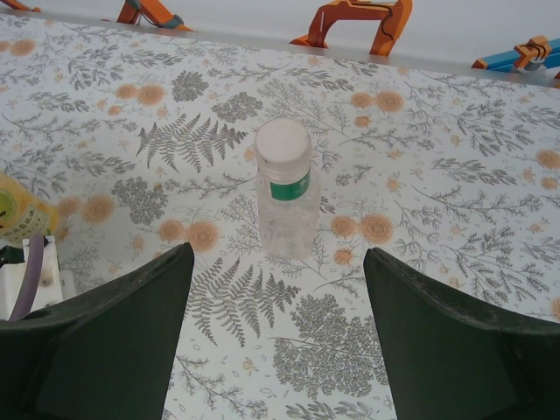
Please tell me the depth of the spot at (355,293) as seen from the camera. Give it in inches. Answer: Approximately 15.5 in.
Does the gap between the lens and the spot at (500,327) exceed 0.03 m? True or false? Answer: true
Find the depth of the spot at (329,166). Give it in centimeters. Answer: About 46.3 cm from the camera.
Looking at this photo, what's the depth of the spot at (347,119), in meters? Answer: 0.493 m or so.
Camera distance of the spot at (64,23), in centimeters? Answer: That's 60.3 cm.
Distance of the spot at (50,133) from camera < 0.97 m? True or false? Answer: true
